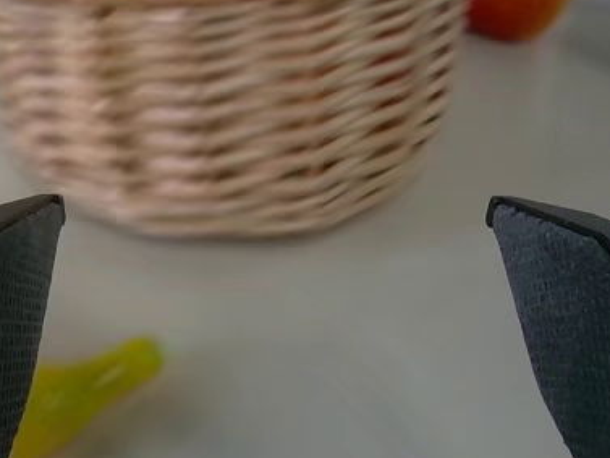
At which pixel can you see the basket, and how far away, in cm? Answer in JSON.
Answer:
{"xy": [220, 89], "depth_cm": 19.2}

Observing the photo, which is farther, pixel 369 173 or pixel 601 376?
pixel 369 173

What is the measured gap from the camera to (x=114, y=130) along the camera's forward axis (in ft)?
0.66

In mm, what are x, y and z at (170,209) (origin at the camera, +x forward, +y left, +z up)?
(219, 47, 7)

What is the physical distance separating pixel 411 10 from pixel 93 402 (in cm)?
15.5

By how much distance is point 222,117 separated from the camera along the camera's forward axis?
198mm

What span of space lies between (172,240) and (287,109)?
0.236ft

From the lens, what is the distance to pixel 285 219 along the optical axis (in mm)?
233

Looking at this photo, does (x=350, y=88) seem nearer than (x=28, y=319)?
No

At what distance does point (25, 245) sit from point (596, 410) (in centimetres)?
7.5

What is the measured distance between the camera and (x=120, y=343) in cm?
20.3

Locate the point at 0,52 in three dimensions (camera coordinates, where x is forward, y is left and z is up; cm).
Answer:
(20.8, 10.7, 6.2)

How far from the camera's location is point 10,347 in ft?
0.26

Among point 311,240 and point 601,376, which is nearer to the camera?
point 601,376

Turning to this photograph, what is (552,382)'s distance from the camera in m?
0.09

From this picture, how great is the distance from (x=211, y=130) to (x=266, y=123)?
1.8 cm

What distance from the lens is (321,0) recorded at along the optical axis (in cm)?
18.4

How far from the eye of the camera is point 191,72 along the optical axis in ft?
0.61
